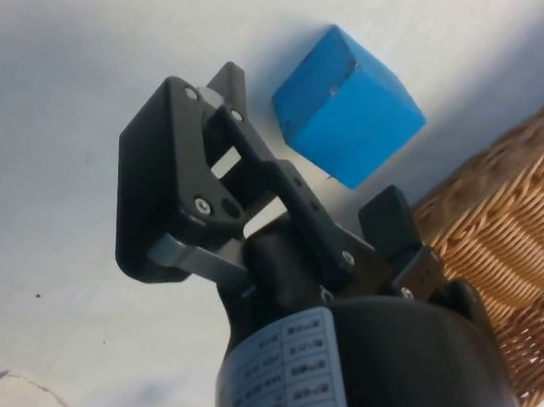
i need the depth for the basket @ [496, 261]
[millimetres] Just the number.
397
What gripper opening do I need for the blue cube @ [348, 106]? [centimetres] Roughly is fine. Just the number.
7
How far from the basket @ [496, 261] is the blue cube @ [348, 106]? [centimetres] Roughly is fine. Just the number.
19
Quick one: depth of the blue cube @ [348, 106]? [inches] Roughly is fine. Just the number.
11
